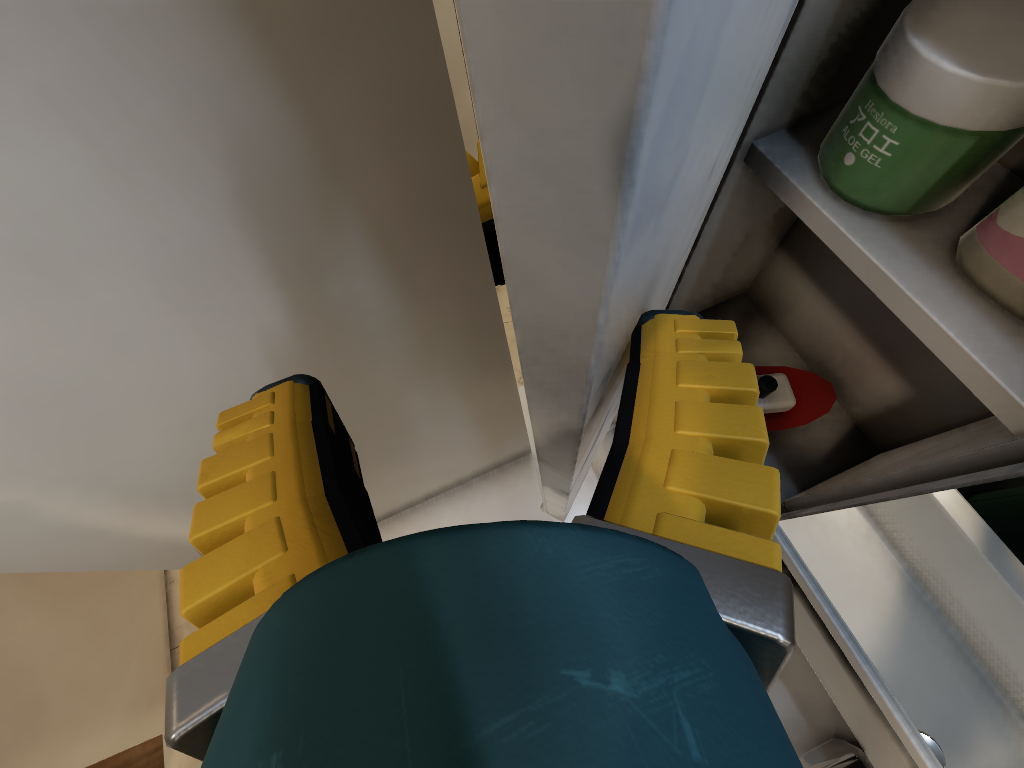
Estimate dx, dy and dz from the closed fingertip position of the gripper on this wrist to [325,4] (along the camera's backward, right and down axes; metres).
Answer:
(0.000, -0.045, -0.112)

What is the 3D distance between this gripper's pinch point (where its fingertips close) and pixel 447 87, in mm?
116

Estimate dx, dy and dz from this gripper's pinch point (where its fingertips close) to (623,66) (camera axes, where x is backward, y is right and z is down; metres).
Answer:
(0.091, 0.015, -0.025)

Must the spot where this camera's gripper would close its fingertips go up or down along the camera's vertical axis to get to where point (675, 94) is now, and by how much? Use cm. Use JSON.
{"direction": "up", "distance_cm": 2.9}

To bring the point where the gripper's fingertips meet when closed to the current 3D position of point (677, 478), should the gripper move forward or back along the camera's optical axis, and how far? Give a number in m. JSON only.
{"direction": "back", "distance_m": 0.052}

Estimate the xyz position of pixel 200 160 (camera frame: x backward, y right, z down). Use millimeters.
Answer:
(-138, -102, -74)

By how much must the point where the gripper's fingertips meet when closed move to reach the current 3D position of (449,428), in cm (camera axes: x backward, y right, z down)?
(-31.0, -5.6, 4.1)

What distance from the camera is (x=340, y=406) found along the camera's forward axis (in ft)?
1.002

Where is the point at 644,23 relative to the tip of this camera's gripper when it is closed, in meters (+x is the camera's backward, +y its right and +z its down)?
(0.094, 0.015, -0.026)

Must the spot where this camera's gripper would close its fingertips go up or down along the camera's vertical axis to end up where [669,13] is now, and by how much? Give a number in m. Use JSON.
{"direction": "up", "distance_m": 0.026}

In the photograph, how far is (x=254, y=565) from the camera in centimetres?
6.6

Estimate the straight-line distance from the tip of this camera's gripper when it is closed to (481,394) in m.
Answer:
0.272

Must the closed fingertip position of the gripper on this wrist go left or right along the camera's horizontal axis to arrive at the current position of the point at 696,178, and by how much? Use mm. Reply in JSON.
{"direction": "right", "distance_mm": 45}

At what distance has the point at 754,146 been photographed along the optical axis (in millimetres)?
218

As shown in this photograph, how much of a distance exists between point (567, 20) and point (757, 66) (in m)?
0.116

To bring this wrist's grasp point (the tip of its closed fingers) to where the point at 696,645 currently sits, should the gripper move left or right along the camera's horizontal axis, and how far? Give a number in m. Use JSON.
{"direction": "right", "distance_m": 0.026}

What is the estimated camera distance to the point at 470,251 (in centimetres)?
22.5

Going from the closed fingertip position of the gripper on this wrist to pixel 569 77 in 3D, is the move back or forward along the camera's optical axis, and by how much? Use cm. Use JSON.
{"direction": "back", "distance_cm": 8.9}
